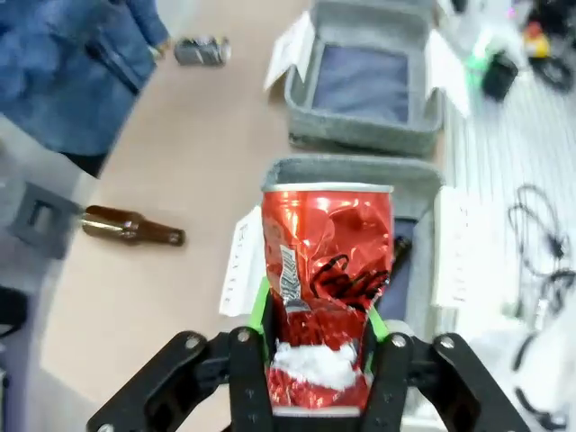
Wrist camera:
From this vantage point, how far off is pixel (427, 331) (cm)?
32.3
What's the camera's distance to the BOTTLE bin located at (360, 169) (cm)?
39.0
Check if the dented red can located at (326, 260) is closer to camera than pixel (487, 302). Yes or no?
Yes.
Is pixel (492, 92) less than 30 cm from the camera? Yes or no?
No.
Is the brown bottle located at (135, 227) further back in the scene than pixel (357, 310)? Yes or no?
Yes.
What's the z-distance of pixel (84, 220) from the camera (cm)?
46.7
